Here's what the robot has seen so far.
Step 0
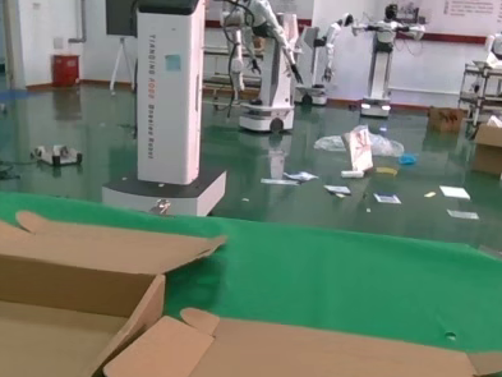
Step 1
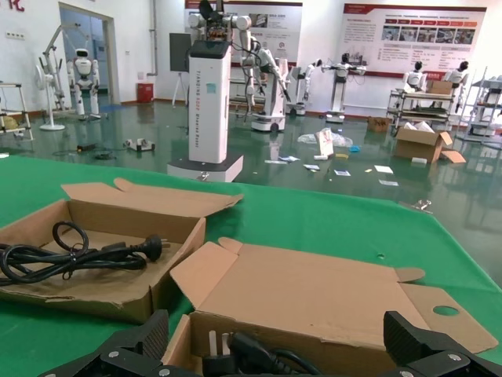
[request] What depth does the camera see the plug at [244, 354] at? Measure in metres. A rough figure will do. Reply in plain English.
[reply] That's 0.3 metres.
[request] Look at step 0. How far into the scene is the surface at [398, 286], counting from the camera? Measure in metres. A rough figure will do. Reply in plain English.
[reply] Depth: 0.6 metres.
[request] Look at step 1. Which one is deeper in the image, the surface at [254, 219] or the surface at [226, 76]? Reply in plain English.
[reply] Looks like the surface at [226, 76].
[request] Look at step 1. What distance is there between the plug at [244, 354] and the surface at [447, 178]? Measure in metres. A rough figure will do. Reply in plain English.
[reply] About 4.2 metres apart.
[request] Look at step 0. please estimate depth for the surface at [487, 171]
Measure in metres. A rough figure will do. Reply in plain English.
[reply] Maybe 4.7 metres.
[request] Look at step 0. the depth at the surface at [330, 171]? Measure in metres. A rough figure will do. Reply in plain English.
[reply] That's 4.3 metres.
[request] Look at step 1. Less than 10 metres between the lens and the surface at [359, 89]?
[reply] yep
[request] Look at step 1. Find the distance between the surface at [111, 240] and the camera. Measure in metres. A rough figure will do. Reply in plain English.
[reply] Roughly 0.5 metres.
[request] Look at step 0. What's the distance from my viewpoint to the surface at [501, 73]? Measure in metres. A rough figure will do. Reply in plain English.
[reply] I'd say 6.0 metres.
